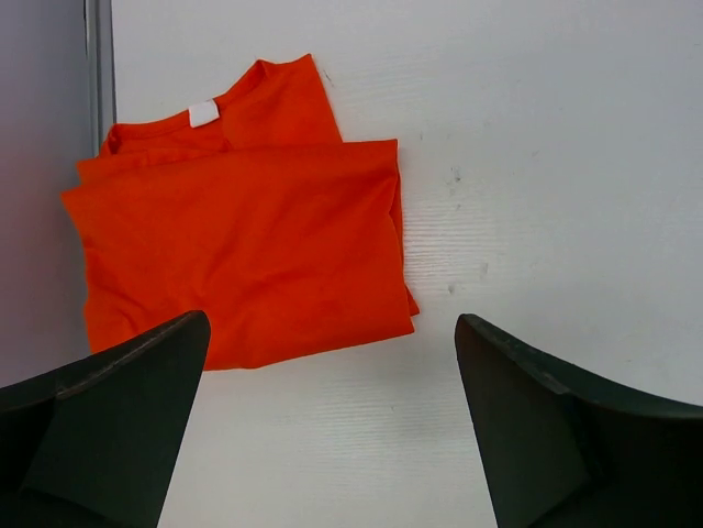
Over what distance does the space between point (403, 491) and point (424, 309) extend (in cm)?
14.0

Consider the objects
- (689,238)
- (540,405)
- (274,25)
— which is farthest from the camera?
(274,25)

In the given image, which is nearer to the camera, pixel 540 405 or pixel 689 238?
pixel 540 405

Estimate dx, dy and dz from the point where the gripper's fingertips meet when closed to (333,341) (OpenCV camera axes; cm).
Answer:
(-0.4, 3.4, 16.2)

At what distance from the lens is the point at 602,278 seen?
310 mm

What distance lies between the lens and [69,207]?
1.070ft

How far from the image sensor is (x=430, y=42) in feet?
1.105

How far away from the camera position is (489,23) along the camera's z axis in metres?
0.330

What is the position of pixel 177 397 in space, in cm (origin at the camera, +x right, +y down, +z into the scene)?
(-4.9, 3.7, 12.4)

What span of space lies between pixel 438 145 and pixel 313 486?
285 millimetres

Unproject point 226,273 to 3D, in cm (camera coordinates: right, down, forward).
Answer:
(-9.1, 0.2, 32.6)

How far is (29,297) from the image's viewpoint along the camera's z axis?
1.104 feet

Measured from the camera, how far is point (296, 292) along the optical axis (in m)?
0.319

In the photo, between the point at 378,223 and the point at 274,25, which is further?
the point at 274,25

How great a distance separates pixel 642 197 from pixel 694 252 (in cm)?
5.2

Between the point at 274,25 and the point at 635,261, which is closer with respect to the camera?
the point at 635,261

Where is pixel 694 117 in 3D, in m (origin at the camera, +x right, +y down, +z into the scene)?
(0.250, -0.110, 0.305)

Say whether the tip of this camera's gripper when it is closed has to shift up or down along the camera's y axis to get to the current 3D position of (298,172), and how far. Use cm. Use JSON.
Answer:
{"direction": "up", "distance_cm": 8.9}

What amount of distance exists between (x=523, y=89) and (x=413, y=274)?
16.3 cm

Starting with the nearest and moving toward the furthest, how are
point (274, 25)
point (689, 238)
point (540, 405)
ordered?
1. point (540, 405)
2. point (689, 238)
3. point (274, 25)

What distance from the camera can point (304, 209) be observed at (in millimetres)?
321

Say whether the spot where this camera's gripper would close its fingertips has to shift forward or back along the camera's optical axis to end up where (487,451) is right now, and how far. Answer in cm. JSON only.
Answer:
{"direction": "back", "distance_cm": 3.3}

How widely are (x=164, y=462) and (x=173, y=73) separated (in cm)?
35.7

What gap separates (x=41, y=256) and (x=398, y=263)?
11.40 inches

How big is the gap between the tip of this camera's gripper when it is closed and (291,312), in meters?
0.170

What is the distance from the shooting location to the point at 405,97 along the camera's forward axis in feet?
1.109

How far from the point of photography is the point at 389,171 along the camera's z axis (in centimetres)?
31.6
